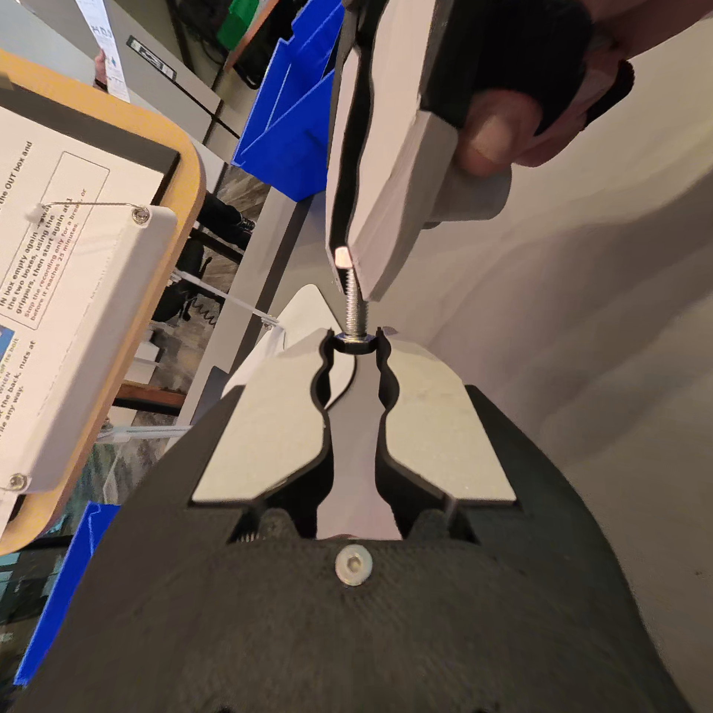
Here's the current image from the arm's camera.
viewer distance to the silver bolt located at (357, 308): 4.7 inches
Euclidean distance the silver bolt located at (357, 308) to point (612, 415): 5.3 inches
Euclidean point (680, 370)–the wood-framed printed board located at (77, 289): 13.9 inches
